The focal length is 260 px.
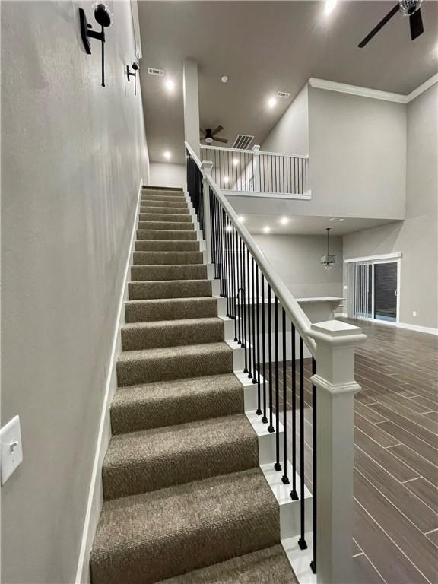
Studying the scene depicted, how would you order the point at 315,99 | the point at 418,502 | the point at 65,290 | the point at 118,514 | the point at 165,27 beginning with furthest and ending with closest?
the point at 315,99, the point at 165,27, the point at 418,502, the point at 118,514, the point at 65,290

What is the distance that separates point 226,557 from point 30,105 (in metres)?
1.80

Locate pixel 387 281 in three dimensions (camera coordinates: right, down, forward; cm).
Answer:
(498, -30, 756)

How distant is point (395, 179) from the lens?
22.2ft

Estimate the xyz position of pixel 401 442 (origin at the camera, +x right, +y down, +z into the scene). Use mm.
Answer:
(1490, 1229, 2090)

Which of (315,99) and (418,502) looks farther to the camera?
(315,99)

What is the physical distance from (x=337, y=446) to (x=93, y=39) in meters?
2.30

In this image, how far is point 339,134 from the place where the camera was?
248 inches

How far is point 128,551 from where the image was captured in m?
1.02

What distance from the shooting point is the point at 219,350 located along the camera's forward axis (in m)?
1.89

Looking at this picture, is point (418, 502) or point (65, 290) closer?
point (65, 290)

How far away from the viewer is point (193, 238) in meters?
3.39

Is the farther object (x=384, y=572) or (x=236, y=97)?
(x=236, y=97)

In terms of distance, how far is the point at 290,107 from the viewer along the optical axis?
22.5 ft

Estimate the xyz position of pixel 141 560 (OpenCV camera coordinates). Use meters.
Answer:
(-0.31, 1.08, 1.03)

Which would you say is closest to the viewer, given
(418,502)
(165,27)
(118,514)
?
(118,514)

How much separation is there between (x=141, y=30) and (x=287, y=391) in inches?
263

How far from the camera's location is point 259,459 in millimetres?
1426

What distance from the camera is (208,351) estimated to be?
1869 millimetres

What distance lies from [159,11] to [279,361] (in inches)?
250

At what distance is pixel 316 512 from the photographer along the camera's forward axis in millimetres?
1053

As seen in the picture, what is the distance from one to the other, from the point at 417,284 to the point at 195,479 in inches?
294

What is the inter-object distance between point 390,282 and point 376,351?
3.80 metres
